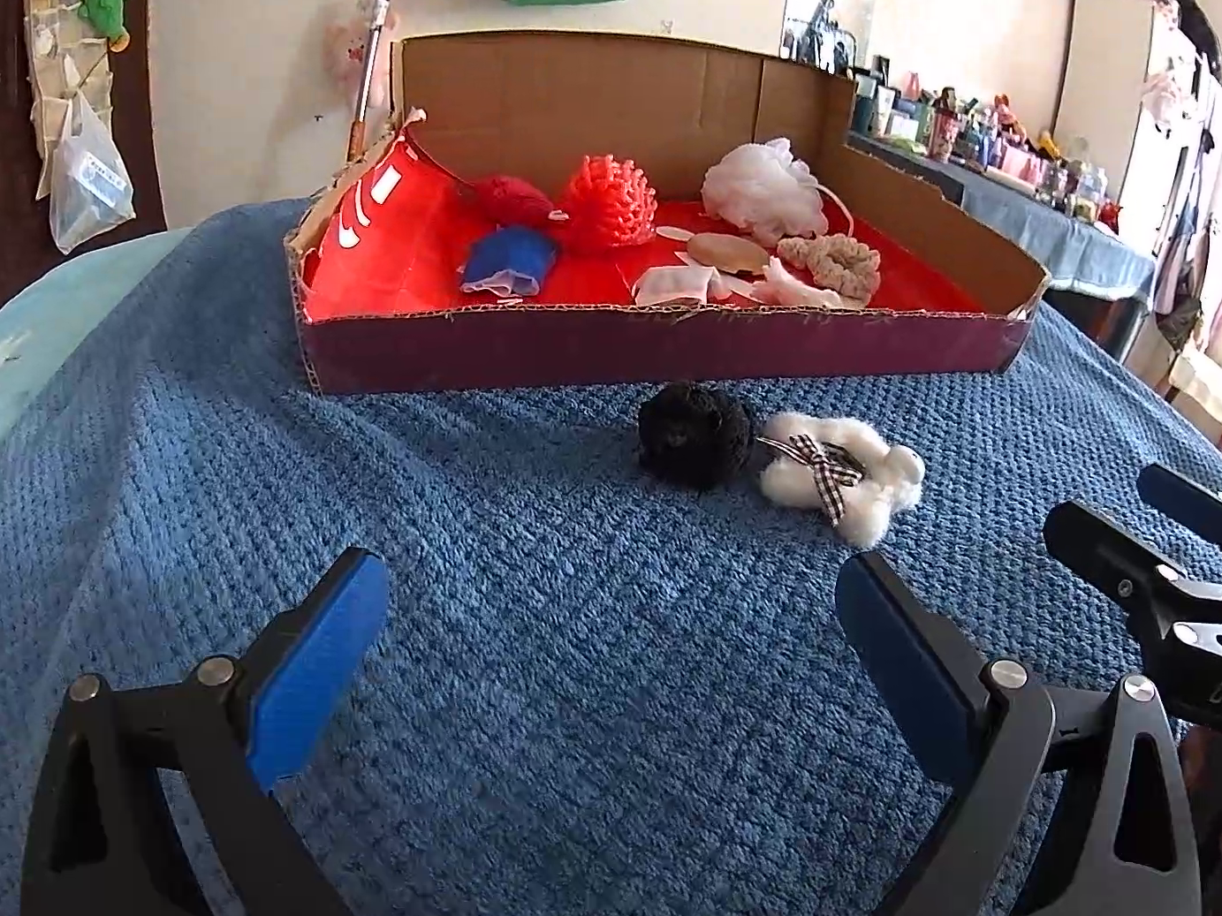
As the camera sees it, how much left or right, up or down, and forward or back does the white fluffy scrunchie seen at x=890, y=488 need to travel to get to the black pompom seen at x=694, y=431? 2.7 inches left, 0.8 inches up and 0.1 inches forward.
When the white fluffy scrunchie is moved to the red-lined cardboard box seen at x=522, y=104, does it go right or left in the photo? Left.
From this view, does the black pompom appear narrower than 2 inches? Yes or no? Yes.
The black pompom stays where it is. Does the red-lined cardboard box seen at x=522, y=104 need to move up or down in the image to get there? Down.
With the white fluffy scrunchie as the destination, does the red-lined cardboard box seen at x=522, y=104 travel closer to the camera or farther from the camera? Closer.
